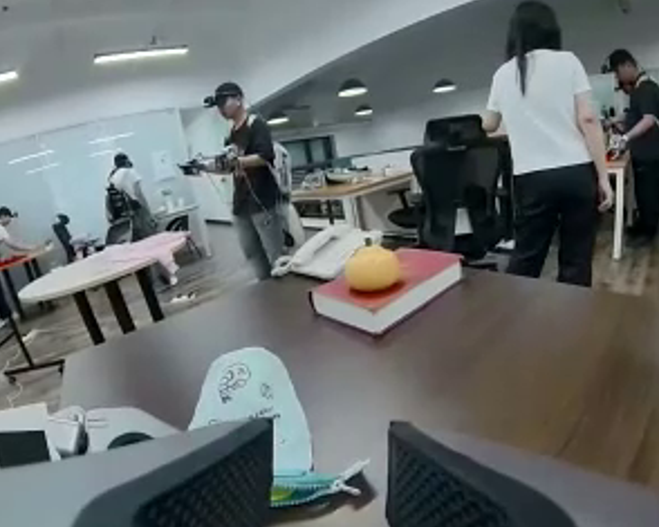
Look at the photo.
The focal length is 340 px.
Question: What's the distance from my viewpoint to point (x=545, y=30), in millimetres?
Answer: Approximately 1118 mm.

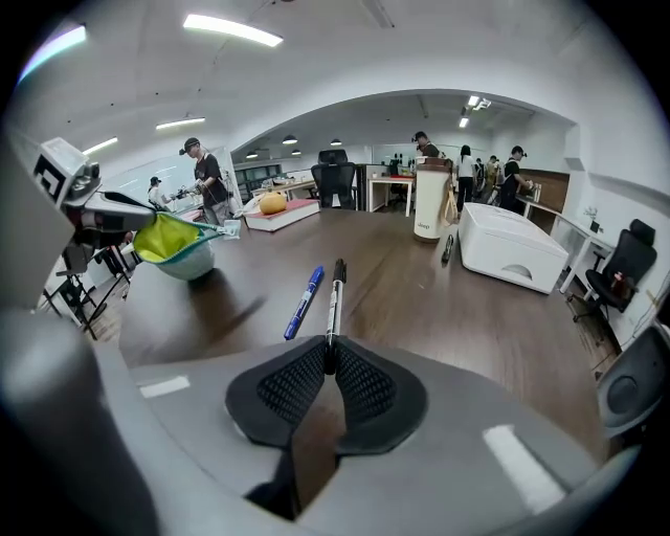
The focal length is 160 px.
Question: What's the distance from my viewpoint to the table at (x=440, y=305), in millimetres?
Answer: Approximately 190 mm.

